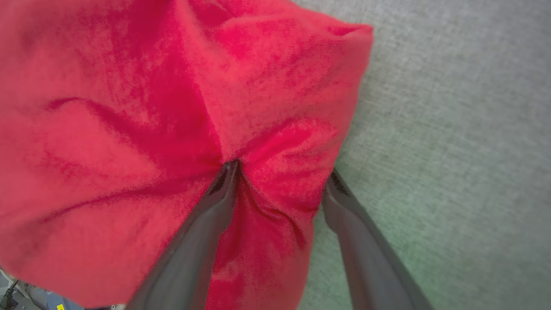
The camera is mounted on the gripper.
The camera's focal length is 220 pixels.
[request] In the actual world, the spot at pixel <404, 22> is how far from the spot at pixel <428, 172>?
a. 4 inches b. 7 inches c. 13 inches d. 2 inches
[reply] d
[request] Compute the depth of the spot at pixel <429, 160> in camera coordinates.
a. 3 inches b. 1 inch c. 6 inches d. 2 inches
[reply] a
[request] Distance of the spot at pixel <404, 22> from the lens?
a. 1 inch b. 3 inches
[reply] b
